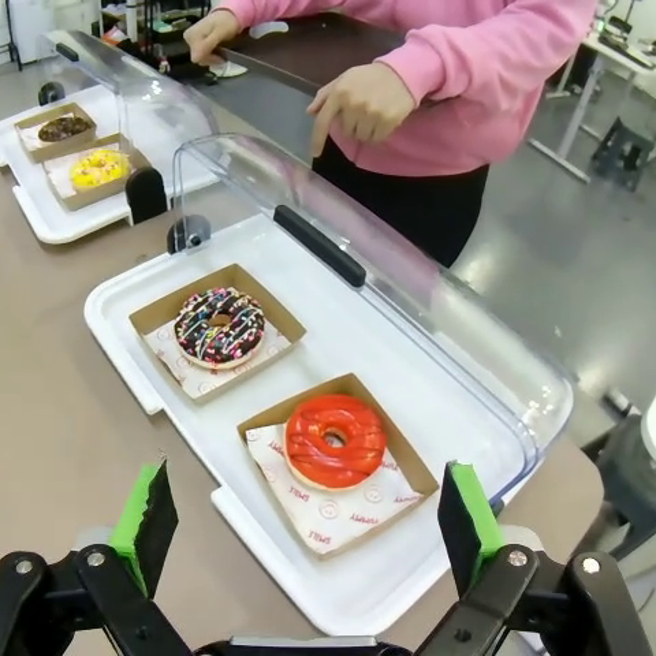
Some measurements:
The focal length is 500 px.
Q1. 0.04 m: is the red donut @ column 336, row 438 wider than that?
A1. Yes.

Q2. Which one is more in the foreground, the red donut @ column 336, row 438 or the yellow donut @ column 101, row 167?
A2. In the comparison between the red donut @ column 336, row 438 and the yellow donut @ column 101, row 167, the closer to the camera is the red donut.

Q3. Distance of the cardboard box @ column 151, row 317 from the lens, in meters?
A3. Seen from the camera, the cardboard box @ column 151, row 317 lies at a depth of 0.517 m.

